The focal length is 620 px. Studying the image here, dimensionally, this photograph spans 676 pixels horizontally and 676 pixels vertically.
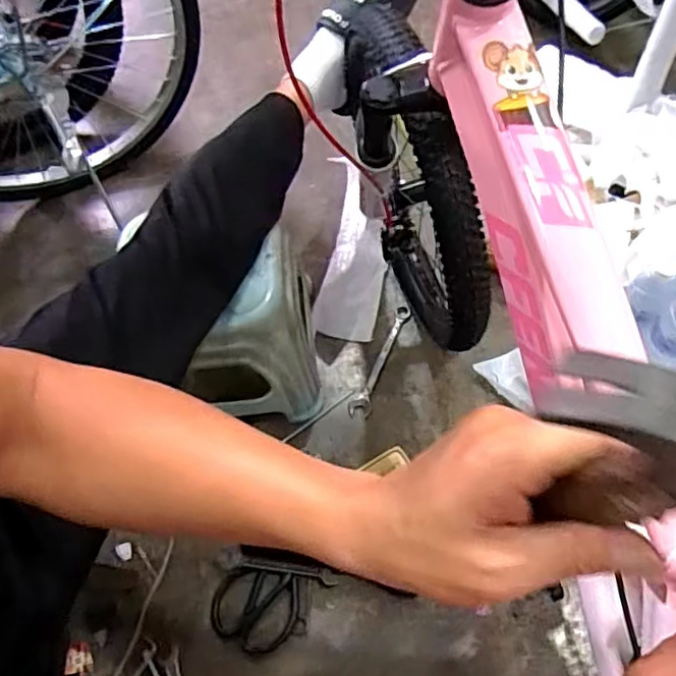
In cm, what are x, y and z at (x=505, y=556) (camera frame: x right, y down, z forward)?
(6.8, 8.8, 24.0)

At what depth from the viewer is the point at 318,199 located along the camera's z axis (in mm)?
1188

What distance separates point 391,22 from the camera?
2.352ft

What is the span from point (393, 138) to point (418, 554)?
502 mm

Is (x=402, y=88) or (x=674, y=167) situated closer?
(x=402, y=88)

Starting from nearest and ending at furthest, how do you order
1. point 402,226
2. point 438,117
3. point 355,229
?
point 438,117, point 402,226, point 355,229

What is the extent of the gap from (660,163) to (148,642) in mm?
1122

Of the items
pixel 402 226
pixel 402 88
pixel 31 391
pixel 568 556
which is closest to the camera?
pixel 568 556

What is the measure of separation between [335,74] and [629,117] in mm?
547

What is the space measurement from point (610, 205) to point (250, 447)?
0.854m

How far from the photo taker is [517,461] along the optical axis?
23.8 cm

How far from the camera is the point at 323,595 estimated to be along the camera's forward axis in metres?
0.802

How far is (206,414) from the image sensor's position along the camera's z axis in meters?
0.358

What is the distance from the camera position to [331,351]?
992 mm

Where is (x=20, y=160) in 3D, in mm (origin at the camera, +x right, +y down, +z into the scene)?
(-612, -342, 1262)

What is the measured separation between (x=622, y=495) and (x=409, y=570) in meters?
0.098

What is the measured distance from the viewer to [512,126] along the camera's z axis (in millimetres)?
417

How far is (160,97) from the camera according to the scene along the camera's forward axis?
1.154 meters

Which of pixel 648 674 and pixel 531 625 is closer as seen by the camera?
pixel 648 674

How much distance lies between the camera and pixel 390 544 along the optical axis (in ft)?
0.881

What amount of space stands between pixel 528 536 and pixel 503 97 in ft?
0.995

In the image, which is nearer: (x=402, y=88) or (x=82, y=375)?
(x=82, y=375)

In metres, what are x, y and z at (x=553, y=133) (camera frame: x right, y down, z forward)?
(0.146, -0.137, 0.414)
